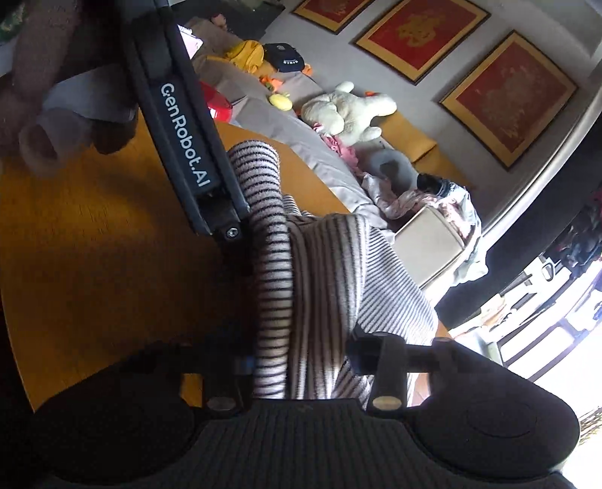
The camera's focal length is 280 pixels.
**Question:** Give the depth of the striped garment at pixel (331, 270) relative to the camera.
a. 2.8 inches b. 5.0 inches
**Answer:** b. 5.0 inches

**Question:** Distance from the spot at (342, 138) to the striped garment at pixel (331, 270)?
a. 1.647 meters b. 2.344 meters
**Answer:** a. 1.647 meters

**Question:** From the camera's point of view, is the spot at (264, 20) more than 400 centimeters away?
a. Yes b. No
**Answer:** b. No

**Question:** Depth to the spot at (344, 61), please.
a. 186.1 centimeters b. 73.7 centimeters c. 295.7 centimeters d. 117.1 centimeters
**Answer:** a. 186.1 centimeters

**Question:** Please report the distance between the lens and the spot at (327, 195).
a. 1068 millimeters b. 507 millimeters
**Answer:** b. 507 millimeters

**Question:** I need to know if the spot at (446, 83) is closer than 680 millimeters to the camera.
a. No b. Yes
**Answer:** a. No

